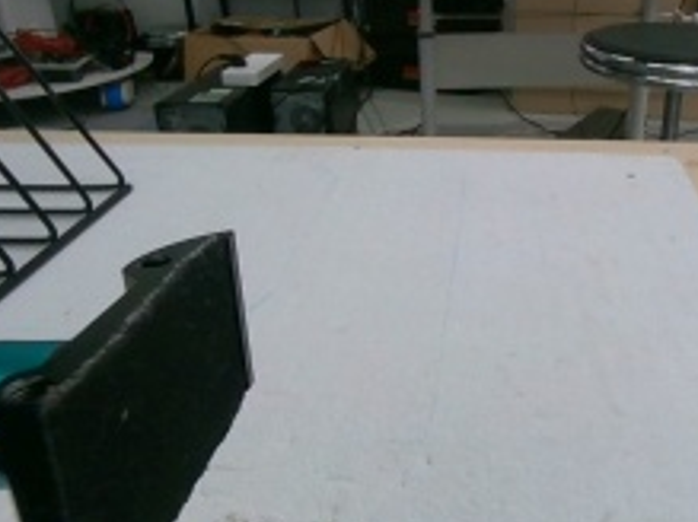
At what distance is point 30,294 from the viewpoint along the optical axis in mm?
311

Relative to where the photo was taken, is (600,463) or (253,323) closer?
(600,463)

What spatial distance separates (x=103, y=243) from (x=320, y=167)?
0.414 feet

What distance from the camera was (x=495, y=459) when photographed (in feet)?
0.653

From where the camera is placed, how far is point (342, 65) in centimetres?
196.2

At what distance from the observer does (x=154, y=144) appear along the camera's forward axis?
18.51 inches

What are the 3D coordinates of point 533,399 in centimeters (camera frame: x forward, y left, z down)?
(21.9, -6.0, 4.5)

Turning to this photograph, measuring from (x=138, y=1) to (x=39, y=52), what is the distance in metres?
0.660

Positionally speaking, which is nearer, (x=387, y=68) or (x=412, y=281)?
(x=412, y=281)

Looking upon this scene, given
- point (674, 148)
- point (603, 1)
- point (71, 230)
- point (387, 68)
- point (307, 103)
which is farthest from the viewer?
point (387, 68)

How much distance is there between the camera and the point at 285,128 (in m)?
1.805

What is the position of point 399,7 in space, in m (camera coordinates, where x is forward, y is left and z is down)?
(2.774, -0.210, -1.025)

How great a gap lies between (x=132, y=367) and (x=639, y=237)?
0.284 m

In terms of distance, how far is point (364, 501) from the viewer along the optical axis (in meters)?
0.193

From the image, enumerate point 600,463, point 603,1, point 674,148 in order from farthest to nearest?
point 603,1 > point 674,148 > point 600,463

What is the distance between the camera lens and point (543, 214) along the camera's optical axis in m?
0.336

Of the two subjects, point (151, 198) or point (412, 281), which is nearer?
point (412, 281)

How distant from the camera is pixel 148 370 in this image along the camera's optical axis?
7.6 centimetres

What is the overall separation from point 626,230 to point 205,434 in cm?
27.4

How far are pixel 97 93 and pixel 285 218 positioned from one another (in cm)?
281.2

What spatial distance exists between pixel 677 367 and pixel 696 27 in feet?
3.558

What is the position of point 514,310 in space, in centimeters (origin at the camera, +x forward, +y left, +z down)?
(26.6, -6.5, 1.9)

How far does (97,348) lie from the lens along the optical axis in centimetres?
6.9
